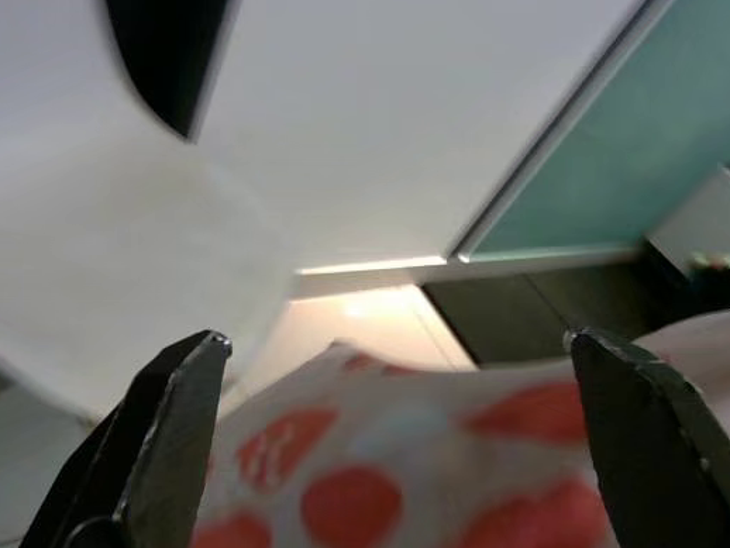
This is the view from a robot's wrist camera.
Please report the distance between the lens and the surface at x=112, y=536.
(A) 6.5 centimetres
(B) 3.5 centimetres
A
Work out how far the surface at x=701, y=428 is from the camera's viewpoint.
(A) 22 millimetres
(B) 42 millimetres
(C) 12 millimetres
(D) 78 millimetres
D
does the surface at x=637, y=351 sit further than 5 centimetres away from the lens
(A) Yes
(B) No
A
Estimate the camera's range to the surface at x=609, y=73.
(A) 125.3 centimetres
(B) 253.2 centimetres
A
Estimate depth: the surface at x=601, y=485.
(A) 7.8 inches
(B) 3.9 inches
B
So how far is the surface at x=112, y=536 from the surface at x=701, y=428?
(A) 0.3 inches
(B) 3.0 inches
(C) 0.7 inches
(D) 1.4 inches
B
